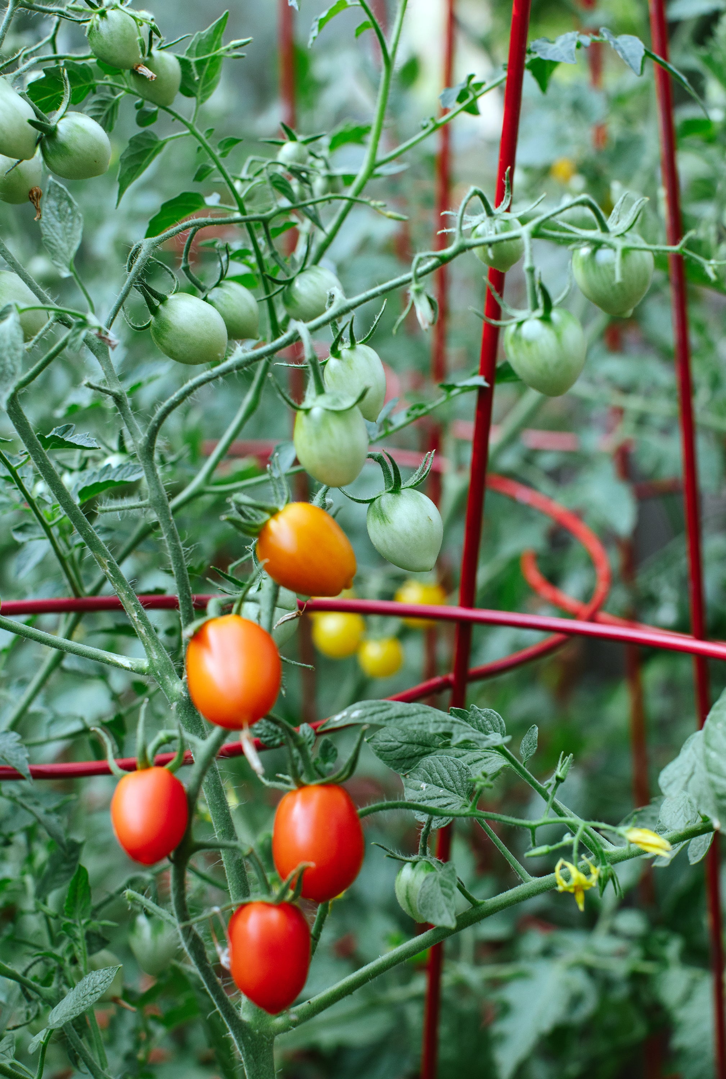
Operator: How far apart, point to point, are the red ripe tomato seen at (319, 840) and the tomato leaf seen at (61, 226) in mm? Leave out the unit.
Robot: 262
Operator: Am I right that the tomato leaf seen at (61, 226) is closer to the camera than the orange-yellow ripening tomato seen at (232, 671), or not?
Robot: No.
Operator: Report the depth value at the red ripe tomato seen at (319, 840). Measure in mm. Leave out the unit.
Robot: 415
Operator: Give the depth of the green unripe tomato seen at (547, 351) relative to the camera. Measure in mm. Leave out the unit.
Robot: 482
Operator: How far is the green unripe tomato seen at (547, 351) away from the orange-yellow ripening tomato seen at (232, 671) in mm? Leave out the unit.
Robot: 190
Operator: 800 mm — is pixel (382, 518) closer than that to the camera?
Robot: Yes.
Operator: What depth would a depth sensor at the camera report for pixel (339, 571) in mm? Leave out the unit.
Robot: 431
